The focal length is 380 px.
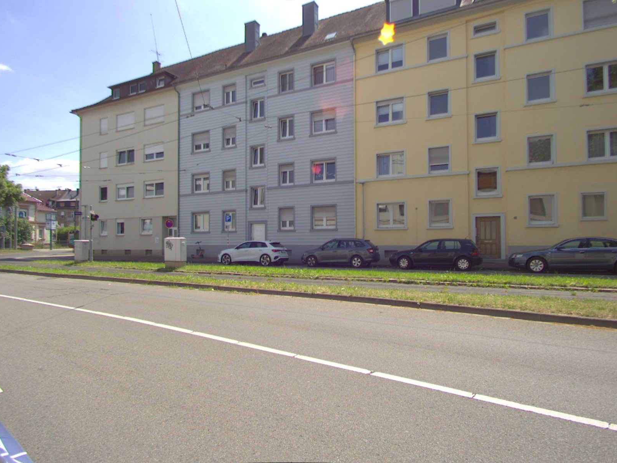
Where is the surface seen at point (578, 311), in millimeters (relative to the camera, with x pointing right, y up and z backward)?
(4653, -1333, -6850)

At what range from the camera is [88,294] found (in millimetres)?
10774

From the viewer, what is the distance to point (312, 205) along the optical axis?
25.1 meters

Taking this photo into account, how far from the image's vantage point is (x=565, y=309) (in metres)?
7.07

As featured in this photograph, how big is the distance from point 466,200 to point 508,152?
9.91ft

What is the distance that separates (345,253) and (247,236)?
997 cm

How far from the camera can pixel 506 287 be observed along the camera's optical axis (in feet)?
37.6

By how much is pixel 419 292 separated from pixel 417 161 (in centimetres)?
1281

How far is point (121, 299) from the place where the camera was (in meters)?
9.64

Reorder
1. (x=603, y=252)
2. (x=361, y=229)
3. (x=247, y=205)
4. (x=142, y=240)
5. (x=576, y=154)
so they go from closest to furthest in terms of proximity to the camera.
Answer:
(x=603, y=252), (x=576, y=154), (x=361, y=229), (x=247, y=205), (x=142, y=240)

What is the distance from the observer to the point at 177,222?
98.7 ft

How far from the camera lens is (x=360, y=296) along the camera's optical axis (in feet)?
29.3

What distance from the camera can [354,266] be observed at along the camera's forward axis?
1940cm

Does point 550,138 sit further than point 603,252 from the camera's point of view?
Yes

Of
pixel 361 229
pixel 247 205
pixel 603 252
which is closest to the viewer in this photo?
pixel 603 252

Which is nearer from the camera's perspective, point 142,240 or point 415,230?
point 415,230

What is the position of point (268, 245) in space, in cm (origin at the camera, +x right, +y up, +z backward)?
(-225, -78, -2155)

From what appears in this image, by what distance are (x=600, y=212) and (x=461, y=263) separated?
1107 centimetres

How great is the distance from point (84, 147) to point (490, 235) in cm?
3497

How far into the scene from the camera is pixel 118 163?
111 feet

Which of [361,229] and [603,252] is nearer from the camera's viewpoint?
[603,252]

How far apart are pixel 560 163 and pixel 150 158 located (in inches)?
1166

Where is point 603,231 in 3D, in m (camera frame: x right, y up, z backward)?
(13.79, 0.01, -18.63)
